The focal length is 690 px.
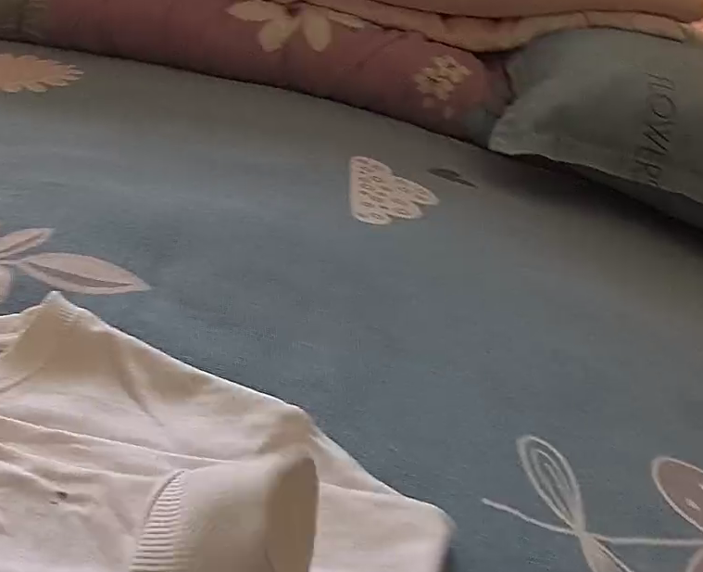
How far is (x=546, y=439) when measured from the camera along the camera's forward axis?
1.007ft

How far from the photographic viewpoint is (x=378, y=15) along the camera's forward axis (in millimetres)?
756

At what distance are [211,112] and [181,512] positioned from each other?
0.521 metres

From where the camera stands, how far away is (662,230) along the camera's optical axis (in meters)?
0.681

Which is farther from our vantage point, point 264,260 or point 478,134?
point 478,134

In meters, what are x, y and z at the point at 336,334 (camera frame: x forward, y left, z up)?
(0.334, 0.007, -0.023)

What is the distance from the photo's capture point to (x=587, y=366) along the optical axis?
0.379 m

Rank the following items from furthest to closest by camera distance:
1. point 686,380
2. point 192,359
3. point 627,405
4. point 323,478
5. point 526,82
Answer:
1. point 526,82
2. point 686,380
3. point 627,405
4. point 192,359
5. point 323,478

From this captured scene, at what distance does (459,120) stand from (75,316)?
0.558m

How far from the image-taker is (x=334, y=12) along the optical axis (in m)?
0.753

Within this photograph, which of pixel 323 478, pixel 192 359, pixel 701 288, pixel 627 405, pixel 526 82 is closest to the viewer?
pixel 323 478

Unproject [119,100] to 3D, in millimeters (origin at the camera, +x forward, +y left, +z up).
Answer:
(592, 207, 176)

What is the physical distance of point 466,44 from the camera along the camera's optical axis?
769mm

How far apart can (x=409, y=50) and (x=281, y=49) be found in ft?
0.459

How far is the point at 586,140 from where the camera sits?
63.2cm

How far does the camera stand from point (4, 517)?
0.182 m

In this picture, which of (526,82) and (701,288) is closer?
(701,288)

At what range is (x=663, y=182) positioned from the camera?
0.637 metres

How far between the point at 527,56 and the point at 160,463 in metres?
0.673

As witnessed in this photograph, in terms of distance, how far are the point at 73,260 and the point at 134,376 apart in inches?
4.00

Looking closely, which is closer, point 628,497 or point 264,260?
point 628,497

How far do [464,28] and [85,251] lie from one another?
0.576 m

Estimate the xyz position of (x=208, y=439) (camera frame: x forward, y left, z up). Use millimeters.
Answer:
(239, 51, -54)
